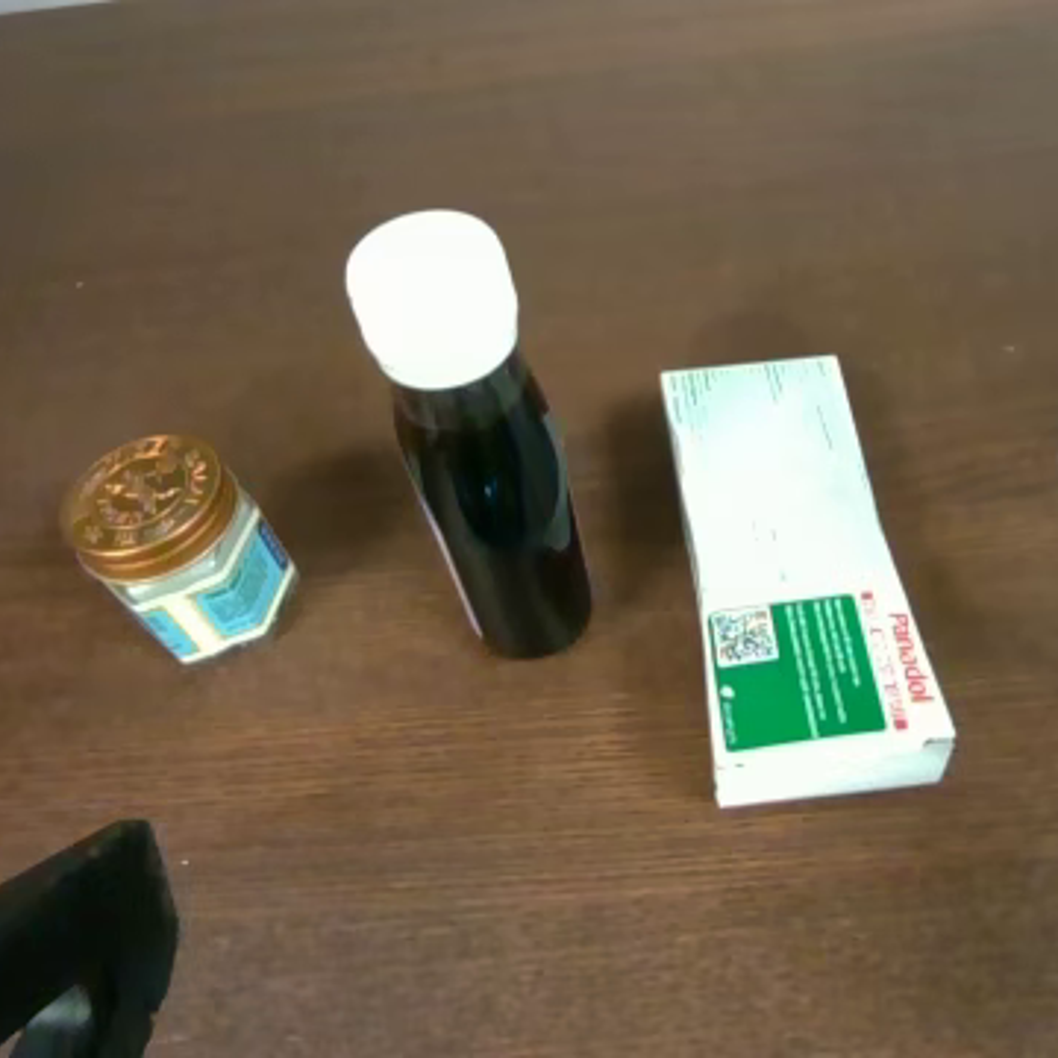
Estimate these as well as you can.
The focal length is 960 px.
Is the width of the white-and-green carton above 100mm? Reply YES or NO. NO.
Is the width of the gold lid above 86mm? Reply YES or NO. NO.
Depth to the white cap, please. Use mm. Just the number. 173
